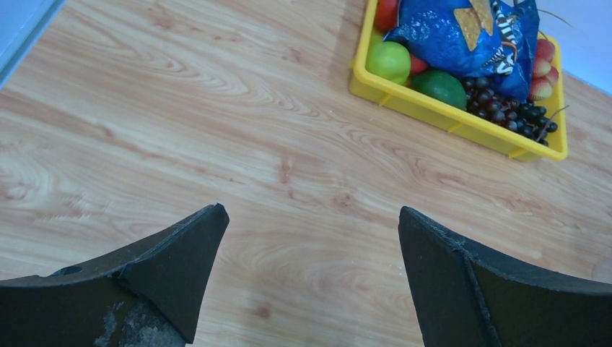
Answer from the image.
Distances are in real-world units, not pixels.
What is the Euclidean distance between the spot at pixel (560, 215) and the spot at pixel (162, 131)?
64.2 cm.

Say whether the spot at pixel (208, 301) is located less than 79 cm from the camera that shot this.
Yes.

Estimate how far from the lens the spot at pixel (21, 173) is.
32.0 cm.

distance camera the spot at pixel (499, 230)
48.3 cm.

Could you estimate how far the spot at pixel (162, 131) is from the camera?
37.4 cm.

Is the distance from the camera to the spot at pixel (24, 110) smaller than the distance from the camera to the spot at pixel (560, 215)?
Yes.

